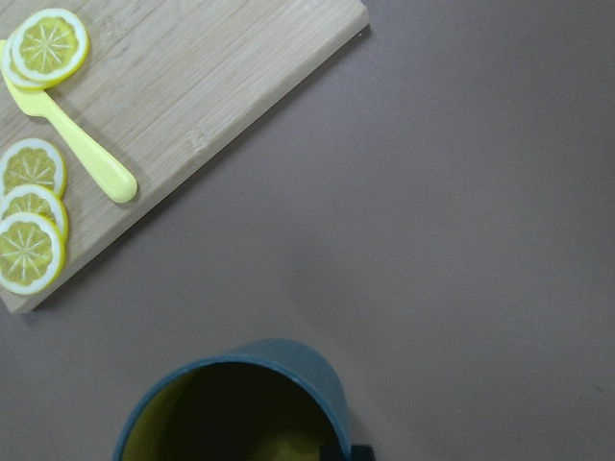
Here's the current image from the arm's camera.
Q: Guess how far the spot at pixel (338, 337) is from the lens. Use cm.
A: Somewhere near 29.2 centimeters.
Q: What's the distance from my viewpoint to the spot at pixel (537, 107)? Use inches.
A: Maybe 11.1 inches.
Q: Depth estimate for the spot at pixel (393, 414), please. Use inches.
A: 11.1 inches.
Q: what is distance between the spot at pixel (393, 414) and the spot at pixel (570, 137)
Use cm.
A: I'd say 20.6 centimeters.
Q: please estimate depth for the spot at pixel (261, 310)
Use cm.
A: That's 30.3 centimeters.
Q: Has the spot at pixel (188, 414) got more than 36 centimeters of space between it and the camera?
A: no
